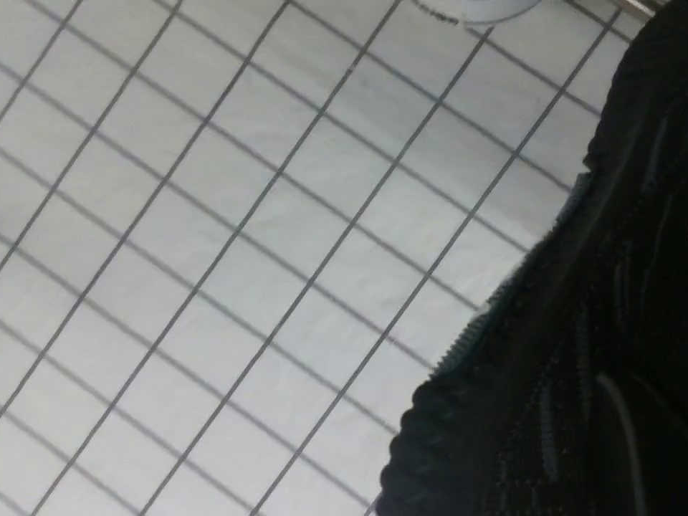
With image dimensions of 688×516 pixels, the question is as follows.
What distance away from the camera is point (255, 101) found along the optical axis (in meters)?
0.356

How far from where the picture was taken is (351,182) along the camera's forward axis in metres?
0.345

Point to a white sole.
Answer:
(476, 5)

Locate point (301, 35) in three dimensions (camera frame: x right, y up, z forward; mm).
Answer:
(-22, 118, 350)

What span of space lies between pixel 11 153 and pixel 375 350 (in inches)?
9.16

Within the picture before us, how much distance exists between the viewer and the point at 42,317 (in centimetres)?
37.6

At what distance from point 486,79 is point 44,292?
0.269 m

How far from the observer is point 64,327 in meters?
0.374

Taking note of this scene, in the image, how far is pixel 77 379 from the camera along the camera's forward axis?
37.1 centimetres

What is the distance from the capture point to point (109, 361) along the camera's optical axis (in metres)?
0.369

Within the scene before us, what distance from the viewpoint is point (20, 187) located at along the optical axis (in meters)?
0.380

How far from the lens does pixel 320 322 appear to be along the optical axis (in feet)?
1.146

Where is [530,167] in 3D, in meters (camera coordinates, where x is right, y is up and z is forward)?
(0.097, 0.047, 0.334)

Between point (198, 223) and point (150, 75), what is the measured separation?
86 millimetres
